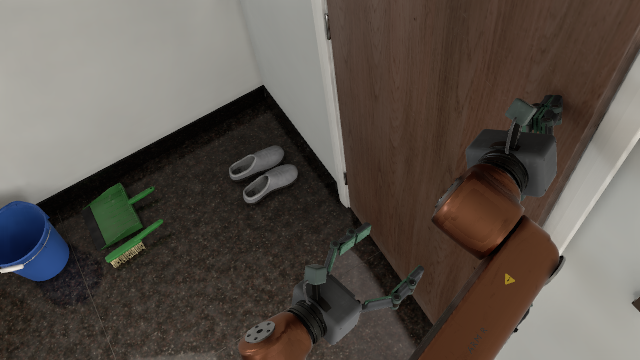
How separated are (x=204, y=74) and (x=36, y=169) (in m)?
0.806

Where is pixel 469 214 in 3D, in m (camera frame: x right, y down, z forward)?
(0.157, 0.036, 0.585)

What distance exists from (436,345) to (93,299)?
2091 mm

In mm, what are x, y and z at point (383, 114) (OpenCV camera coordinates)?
(168, -173, 1470)

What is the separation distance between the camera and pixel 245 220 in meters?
2.427

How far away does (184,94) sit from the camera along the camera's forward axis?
2466 mm

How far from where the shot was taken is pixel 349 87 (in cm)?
161.3

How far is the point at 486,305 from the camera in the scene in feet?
1.808

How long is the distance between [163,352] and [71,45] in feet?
3.938

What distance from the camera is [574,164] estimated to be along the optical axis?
2.856 ft

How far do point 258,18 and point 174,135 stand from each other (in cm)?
76.7

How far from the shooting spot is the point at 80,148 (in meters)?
2.373

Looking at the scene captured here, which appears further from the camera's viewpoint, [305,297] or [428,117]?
[428,117]

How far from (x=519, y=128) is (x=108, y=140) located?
2.126m

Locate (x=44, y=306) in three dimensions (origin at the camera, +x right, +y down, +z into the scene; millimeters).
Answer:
(-1146, 526, 2314)

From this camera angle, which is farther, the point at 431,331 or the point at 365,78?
the point at 365,78

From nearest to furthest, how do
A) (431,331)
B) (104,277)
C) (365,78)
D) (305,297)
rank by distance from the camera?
(431,331), (305,297), (365,78), (104,277)

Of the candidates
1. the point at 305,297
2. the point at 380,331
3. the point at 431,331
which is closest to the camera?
the point at 431,331

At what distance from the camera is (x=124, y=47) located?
2.125 metres

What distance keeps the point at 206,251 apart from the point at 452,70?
1608mm

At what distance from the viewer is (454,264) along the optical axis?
1548 mm

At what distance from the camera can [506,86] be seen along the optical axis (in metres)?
0.897

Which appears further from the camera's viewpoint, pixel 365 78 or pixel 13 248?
pixel 13 248
